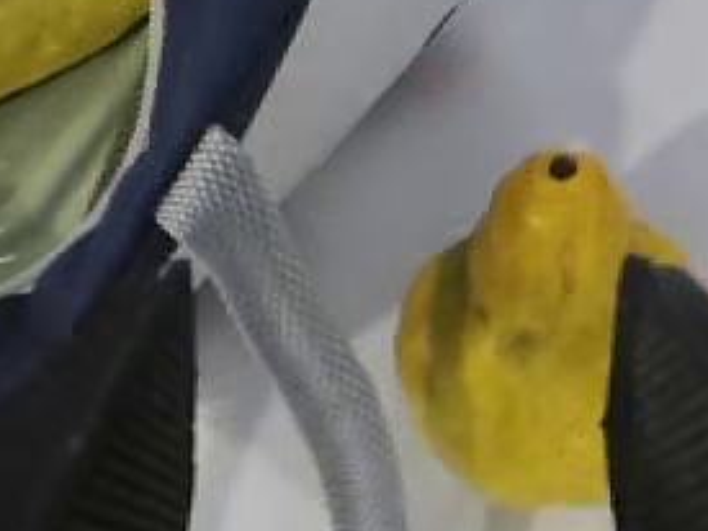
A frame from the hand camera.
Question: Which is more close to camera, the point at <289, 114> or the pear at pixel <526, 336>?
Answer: the pear at pixel <526, 336>

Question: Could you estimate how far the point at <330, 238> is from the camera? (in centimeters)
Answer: 38.7 centimeters

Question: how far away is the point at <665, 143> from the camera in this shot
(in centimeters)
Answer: 36.1 centimeters

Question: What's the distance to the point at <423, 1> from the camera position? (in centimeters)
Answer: 37.3 centimeters

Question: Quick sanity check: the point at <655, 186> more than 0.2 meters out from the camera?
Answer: yep

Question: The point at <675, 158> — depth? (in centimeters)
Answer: 35.7 centimeters

